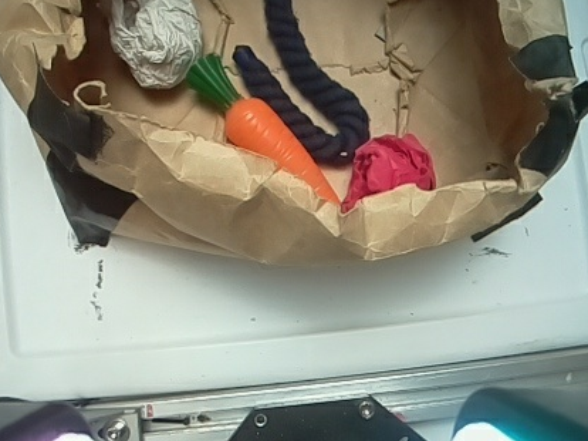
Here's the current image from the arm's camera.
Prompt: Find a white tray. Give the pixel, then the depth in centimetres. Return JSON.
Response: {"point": [297, 317], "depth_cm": 28.0}

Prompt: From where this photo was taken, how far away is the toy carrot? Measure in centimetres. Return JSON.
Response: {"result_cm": 26.8}

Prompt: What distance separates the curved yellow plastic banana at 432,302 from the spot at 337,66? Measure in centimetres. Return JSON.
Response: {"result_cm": null}

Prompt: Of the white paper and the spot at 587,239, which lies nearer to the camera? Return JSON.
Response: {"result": "white paper"}

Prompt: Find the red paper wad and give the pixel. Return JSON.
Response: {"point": [389, 169]}

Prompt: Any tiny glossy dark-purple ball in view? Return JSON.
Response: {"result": false}

